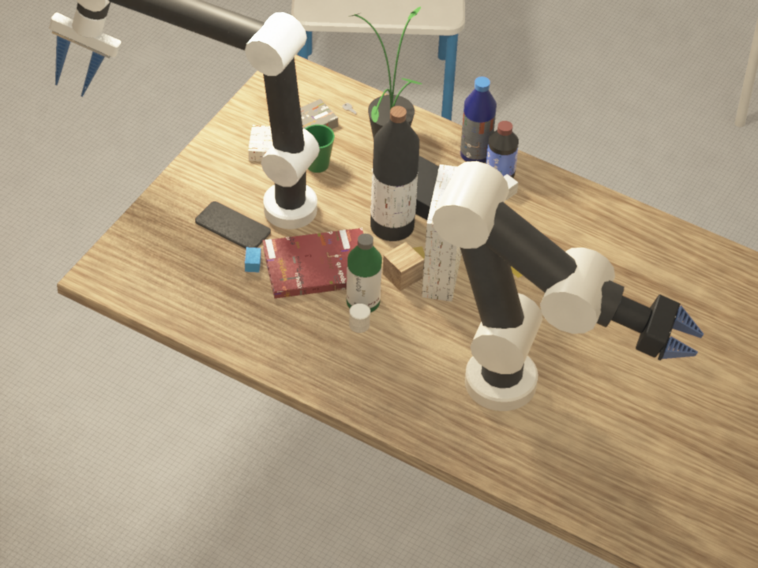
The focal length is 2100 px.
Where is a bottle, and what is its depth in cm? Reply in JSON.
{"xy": [478, 122], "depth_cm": 420.3}
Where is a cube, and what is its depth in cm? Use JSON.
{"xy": [403, 266], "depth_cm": 402.4}
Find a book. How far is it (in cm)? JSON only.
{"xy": [309, 262], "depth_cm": 407.1}
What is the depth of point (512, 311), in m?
3.72
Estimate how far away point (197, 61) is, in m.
5.86
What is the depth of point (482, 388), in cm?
385.8
